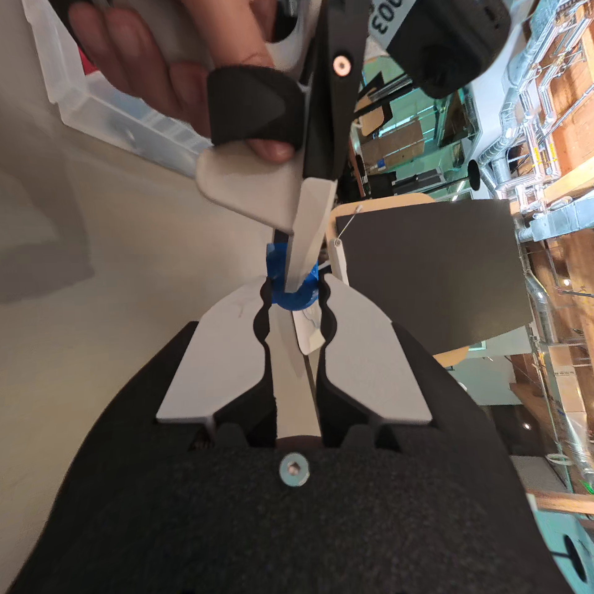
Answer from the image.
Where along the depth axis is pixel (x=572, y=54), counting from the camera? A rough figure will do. 3.2 metres.
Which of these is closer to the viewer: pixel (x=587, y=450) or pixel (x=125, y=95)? Pixel (x=125, y=95).
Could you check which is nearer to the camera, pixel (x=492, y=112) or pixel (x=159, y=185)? Pixel (x=159, y=185).
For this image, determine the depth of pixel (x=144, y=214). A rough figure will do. 0.3 metres.
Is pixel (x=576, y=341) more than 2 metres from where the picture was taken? Yes.
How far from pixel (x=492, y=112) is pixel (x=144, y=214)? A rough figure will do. 5.9 metres.
